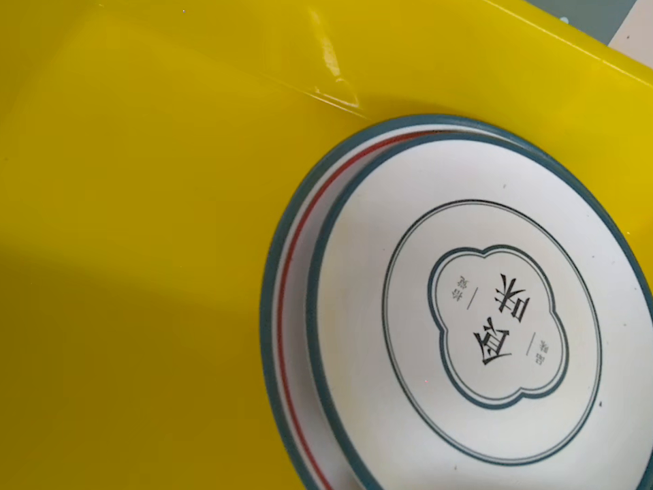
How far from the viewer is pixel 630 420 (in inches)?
7.29

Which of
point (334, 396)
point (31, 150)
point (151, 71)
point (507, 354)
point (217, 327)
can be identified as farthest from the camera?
point (151, 71)

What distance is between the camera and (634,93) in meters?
0.194

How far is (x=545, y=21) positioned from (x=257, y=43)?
0.144 metres

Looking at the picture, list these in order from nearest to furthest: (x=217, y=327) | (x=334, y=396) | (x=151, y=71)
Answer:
(x=334, y=396), (x=217, y=327), (x=151, y=71)

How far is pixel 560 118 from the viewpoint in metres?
0.213

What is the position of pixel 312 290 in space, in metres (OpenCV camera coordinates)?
(-0.003, 0.016, 0.176)

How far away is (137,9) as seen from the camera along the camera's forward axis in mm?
267

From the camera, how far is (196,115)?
26.0 centimetres

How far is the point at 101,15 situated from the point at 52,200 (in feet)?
0.325

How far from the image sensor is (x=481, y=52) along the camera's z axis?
0.207m

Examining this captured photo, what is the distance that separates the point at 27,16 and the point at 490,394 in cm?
25.5

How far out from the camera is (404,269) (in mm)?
202

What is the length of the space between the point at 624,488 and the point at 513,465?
5.1cm

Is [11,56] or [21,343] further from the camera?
[11,56]

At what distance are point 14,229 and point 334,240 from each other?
135 mm

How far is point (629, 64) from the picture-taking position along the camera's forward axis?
0.192m

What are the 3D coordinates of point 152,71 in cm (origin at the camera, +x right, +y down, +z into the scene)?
(-8.4, -8.2, 26.7)

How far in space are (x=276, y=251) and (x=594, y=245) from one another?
0.162 m

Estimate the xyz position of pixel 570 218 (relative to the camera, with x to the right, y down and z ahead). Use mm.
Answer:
(128, -14, 221)

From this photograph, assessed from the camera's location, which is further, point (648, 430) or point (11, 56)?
point (11, 56)

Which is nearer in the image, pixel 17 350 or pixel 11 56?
pixel 17 350

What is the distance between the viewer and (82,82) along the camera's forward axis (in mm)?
259
